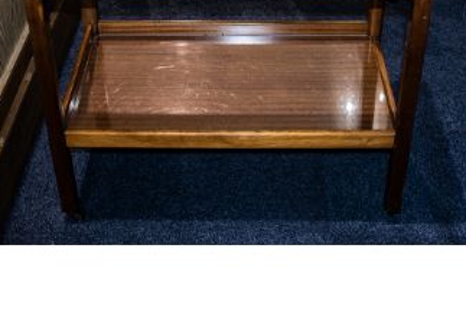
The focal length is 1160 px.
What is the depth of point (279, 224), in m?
2.444
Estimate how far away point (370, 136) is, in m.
2.334
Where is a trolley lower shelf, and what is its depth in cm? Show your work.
Pixel: (228, 85)
Edges: (69, 85), (390, 88)
Span in pixels = √((390 - 69)² + (88 - 85)²) = 321 px
Physical span ≈ 68.7 cm
Depth = focal length × physical span / span in pixels = 1160 × 68.7 / 321 = 248.3 cm
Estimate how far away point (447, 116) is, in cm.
276.4
